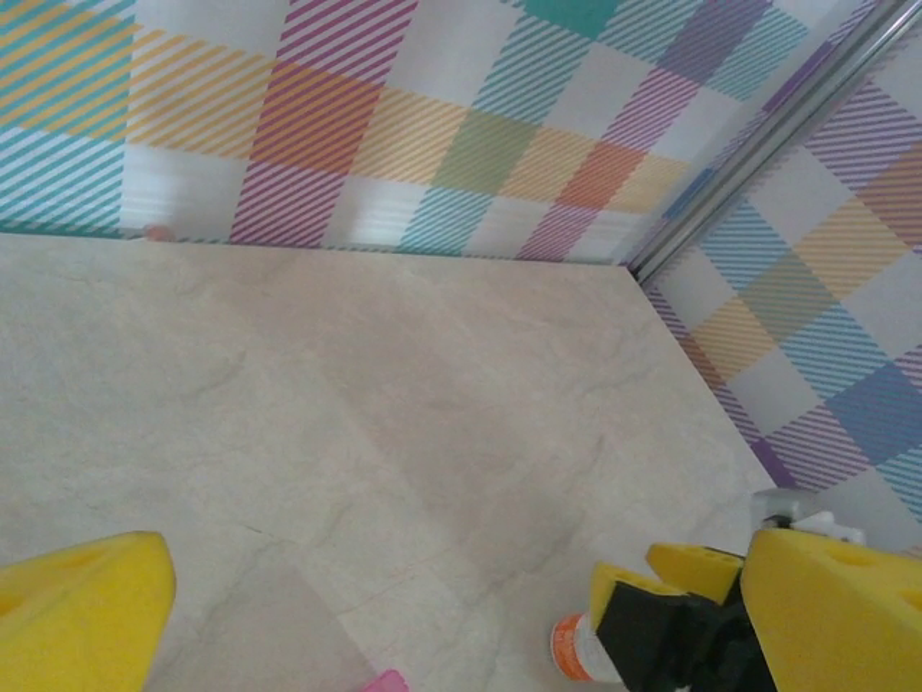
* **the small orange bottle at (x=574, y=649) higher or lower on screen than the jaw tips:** lower
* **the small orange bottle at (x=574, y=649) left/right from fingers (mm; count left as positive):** -82
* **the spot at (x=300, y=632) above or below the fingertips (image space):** below
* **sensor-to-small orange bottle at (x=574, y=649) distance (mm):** 381
